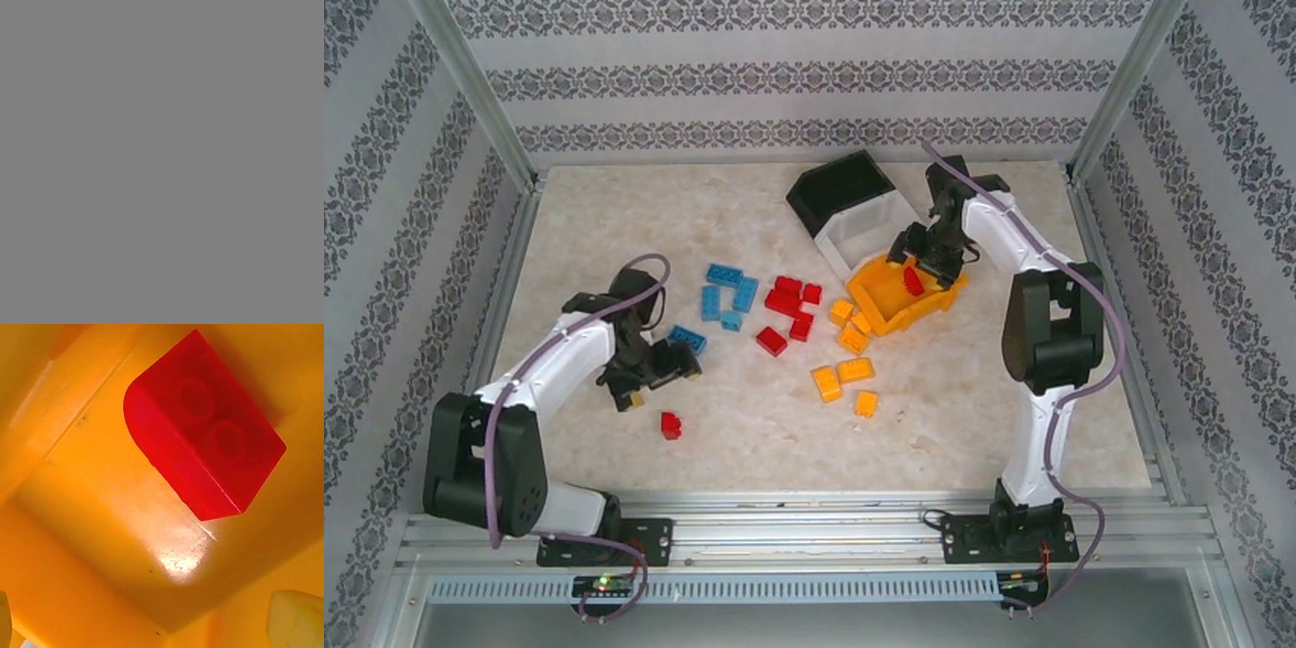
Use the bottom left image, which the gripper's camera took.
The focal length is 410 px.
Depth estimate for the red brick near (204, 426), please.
0.115 meters
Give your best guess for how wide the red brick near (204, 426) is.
0.047 meters
